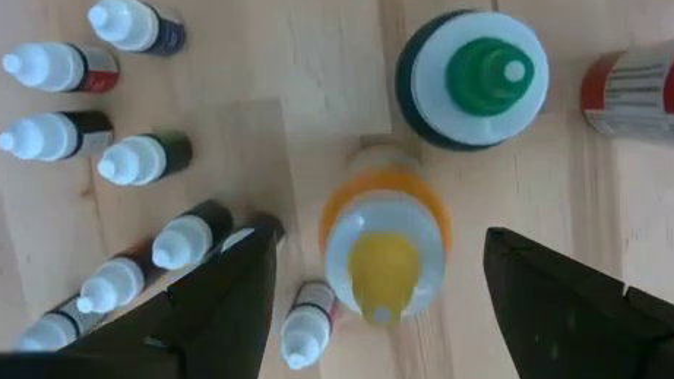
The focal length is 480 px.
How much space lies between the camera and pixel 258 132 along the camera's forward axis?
199 mm

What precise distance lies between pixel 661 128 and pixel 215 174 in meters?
0.161

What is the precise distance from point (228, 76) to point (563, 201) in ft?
0.478

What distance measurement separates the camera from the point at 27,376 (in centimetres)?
3.5

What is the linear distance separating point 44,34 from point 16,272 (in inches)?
4.31

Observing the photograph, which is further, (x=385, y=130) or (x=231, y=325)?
(x=385, y=130)

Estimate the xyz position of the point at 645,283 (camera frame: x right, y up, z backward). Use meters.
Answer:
(0.127, -0.038, -0.194)

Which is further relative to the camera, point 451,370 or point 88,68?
point 451,370

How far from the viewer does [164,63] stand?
19.7 cm

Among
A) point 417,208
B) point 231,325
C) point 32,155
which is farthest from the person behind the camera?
point 32,155

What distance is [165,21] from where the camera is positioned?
0.178 meters

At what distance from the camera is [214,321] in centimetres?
7.0

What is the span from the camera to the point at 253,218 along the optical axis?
0.206 m

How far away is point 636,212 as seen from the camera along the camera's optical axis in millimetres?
189

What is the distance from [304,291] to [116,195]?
3.66 inches

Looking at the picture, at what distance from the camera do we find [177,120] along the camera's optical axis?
7.93 inches

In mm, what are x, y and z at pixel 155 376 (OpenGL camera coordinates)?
(-20, -21, -54)

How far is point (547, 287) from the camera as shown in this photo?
85 millimetres

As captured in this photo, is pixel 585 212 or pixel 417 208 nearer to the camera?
pixel 417 208

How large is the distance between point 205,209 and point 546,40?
151mm

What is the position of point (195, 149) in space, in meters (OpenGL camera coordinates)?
(-0.060, 0.017, -0.203)

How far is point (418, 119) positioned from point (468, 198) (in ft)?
0.320

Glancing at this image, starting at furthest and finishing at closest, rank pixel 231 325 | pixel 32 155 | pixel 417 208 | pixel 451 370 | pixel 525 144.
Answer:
pixel 451 370 > pixel 525 144 > pixel 32 155 > pixel 417 208 > pixel 231 325
